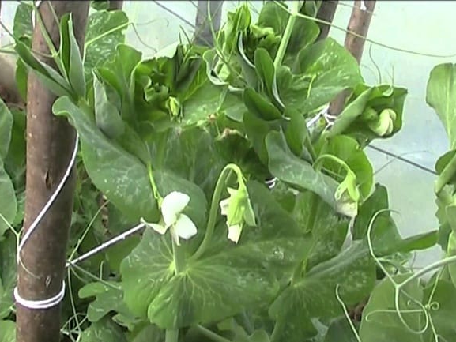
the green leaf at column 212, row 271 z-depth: 0.576 meters
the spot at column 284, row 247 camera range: 0.585 meters
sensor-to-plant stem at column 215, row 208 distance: 0.555 meters
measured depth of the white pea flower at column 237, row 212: 0.517 meters
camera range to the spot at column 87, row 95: 0.573 meters
